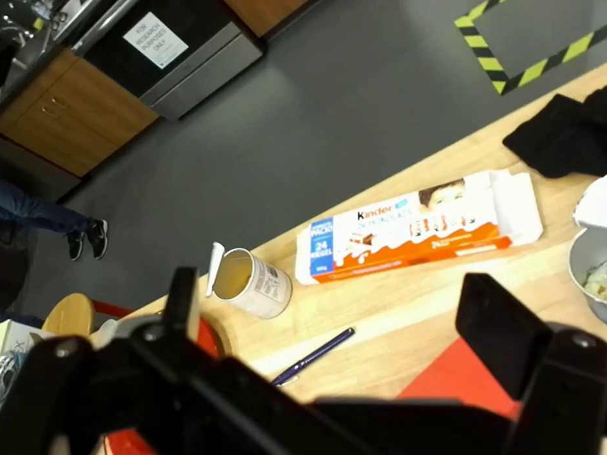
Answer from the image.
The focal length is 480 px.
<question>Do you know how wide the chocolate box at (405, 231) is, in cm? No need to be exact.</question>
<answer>9 cm</answer>
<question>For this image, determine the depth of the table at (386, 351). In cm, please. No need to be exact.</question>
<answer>57 cm</answer>
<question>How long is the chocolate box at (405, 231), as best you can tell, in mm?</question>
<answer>304 mm</answer>
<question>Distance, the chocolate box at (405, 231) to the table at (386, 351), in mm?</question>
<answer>149 mm</answer>
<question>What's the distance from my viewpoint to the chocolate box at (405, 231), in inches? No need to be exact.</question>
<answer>23 in</answer>
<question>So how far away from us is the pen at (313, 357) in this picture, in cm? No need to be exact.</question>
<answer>63 cm</answer>
